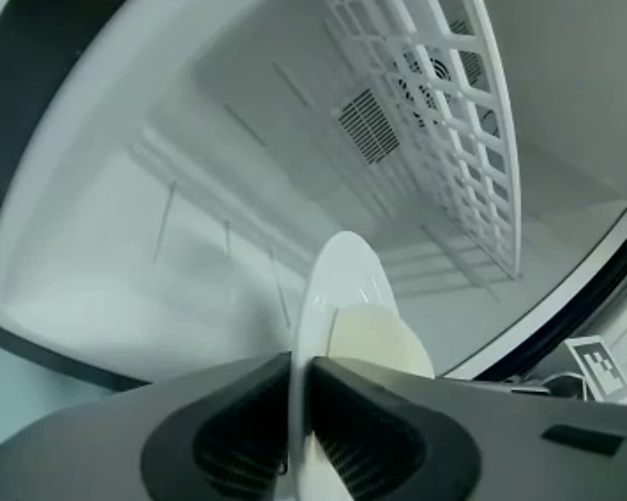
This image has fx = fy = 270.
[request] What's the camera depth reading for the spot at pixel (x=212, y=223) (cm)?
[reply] 22.8 cm
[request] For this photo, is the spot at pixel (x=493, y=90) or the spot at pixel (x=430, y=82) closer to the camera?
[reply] The spot at pixel (x=493, y=90)
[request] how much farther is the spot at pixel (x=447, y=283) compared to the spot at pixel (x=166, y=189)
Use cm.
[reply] 13.4 cm
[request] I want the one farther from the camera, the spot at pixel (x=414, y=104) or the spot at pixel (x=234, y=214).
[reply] The spot at pixel (x=234, y=214)
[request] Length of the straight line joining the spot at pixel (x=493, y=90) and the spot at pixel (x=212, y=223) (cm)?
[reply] 22.6 cm
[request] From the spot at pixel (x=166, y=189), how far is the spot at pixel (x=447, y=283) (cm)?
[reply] 33.3 cm
